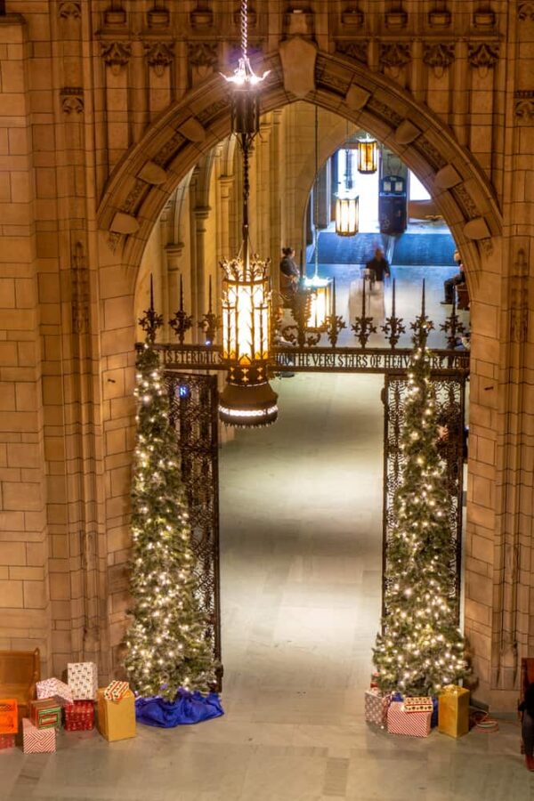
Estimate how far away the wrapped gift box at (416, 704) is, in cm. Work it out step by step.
Endpoints: (403, 704), (433, 705)
Real size ~ 32.2 cm
Size in pixels = sqrt((433 - 403)**2 + (705 - 704)**2) = 30 px
Focal length ~ 1800 px
Distance = focal length * real size / size in pixels = 1800 * 32.2 / 30 = 1932.0 cm
